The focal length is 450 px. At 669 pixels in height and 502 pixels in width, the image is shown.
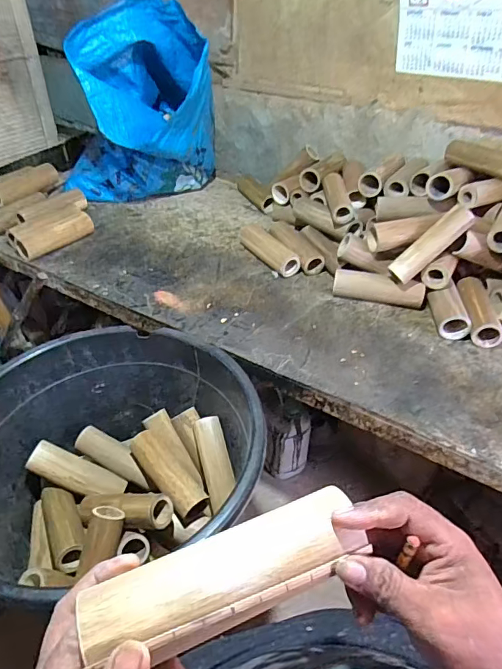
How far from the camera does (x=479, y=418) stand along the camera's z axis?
71.3 cm

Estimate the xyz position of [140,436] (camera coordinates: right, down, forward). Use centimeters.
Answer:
(-20.7, 19.1, 84.8)

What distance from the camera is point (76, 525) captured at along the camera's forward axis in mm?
773

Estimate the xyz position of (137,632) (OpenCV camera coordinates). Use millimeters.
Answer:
(-62, 163, 249)

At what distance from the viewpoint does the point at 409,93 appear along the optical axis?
1.11 meters

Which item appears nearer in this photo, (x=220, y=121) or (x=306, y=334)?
(x=306, y=334)

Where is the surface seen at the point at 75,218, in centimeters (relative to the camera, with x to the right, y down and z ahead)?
(-43.0, -28.5, 111.1)

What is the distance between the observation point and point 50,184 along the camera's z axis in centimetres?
123.2

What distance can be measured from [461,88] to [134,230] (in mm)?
849

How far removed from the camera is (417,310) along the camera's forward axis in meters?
0.96

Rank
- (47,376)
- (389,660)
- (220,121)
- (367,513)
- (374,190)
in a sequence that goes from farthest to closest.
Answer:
1. (220,121)
2. (374,190)
3. (47,376)
4. (389,660)
5. (367,513)

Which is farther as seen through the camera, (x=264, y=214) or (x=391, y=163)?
(x=264, y=214)

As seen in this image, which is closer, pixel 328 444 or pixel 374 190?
pixel 374 190

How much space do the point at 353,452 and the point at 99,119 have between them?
101.8cm

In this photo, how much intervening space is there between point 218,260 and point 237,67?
0.66m

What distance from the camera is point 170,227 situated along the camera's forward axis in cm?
118.8

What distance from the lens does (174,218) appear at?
122.9 cm

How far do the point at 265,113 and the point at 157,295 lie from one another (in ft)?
2.23

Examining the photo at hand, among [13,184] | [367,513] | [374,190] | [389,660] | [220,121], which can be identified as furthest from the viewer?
[220,121]

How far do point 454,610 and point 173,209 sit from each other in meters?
1.18

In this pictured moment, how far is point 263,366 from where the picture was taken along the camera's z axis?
2.623 ft

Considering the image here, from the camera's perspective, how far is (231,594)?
26.4cm

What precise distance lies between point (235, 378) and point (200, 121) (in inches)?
29.23
